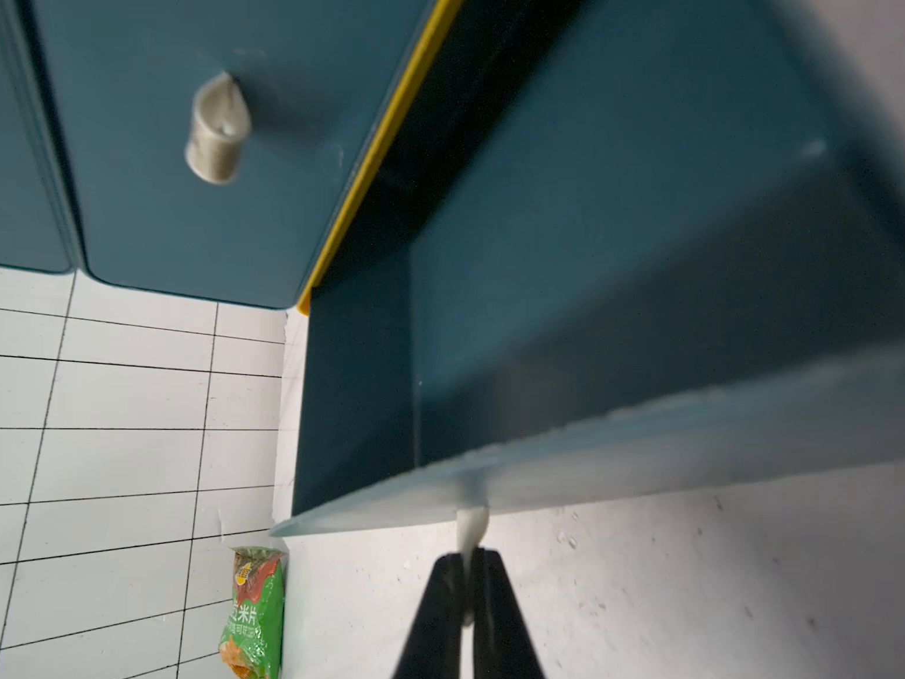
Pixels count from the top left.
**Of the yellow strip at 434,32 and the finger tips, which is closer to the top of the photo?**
the yellow strip at 434,32

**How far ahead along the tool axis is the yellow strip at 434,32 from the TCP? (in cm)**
5.0 cm

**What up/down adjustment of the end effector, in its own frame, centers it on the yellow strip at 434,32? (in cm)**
10.9 cm up

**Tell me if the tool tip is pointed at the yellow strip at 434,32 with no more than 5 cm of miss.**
no

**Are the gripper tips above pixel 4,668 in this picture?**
yes

